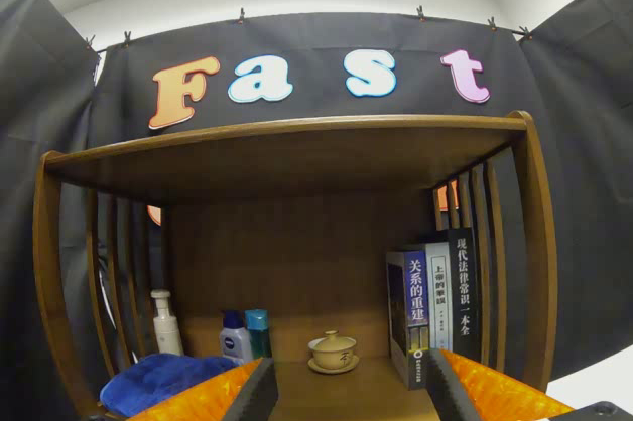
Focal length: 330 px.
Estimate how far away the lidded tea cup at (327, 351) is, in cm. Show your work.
True size ≈ 9.0 cm
Edges: (309, 350), (358, 355)
Size in pixels = √((358 − 309)² + (355 − 350)²) = 49 px
Depth = focal length × true size / size in pixels = 330 × 9.0 / 49 = 60.6 cm
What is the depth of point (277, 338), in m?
0.653
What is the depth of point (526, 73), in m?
1.178
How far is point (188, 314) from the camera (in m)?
0.646
